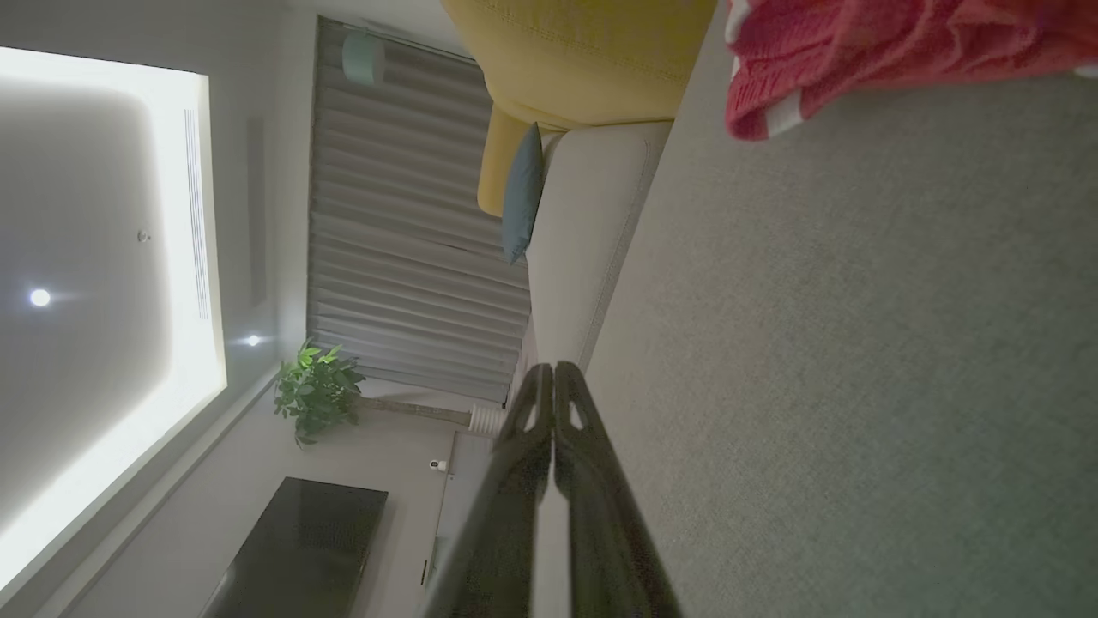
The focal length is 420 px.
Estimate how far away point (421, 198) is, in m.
3.65
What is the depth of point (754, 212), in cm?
22.3
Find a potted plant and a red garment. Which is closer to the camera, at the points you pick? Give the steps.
Potted plant: at (318, 380), depth ≈ 343.1 cm
Red garment: at (920, 45), depth ≈ 11.1 cm
Comparison: 11.1 < 343.1
Answer: red garment
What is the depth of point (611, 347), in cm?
40.2
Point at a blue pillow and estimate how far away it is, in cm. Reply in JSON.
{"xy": [527, 166], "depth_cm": 169.4}
